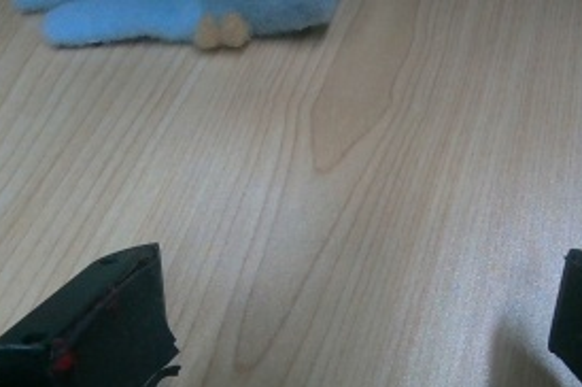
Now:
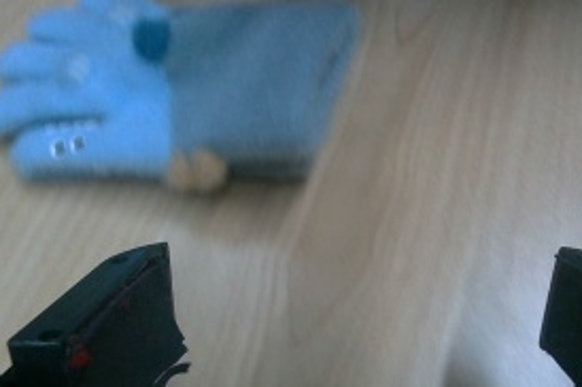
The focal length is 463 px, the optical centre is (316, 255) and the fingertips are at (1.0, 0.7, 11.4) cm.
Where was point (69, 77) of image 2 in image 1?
out of view
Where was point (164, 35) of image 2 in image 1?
out of view
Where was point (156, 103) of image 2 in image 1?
out of view
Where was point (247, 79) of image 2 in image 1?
out of view
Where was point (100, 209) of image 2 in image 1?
[128, 66]
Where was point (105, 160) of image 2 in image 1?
[132, 20]
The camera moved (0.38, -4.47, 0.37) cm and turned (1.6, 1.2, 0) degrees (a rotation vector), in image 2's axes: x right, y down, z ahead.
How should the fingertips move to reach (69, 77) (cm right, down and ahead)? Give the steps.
In image 1: out of view, so can't triangulate
Depth ≈ 16.4 cm
Right of the camera ≈ -8.9 cm
Down from the camera ≈ -6.4 cm
From the fingertips = (right, down, depth) - fingertips = (-8.9, -6.4, 16.4) - (1.0, 0.7, 11.4) = (-9.9, -7.1, 5.0) cm
Would the fingertips close on that exact spot? no
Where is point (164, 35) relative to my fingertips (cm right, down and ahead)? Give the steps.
In image 1: out of view, so can't triangulate
Depth ≈ 15.2 cm
Right of the camera = (x - centre x) × depth / focal length = (164 - 316) × 15.2 / 463 = -5.0 cm
Down from the camera = (y - centre y) × depth / focal length = (35 - 255) × 15.2 / 463 = -7.2 cm
From the fingertips = (right, down, depth) - fingertips = (-5.0, -7.2, 15.2) - (1.0, 0.7, 11.4) = (-6.0, -7.9, 3.8) cm
Would the fingertips close on that exact spot? no
